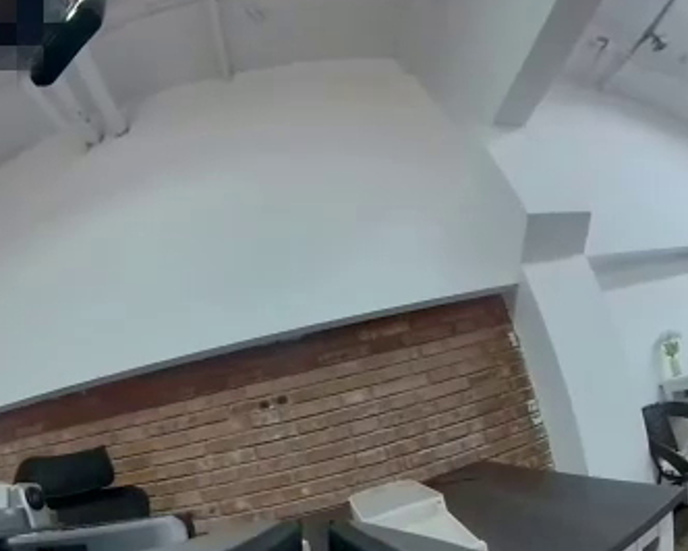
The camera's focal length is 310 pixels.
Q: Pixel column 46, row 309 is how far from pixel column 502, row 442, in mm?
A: 2083 millimetres or so.
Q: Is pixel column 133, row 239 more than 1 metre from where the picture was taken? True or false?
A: True.
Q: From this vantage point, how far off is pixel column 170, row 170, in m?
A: 1.450 metres or so.
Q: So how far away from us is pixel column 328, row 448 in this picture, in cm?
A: 105.1 centimetres or so.
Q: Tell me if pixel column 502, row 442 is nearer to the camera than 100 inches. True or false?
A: True.
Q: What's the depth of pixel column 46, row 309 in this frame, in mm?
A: 1063 millimetres.
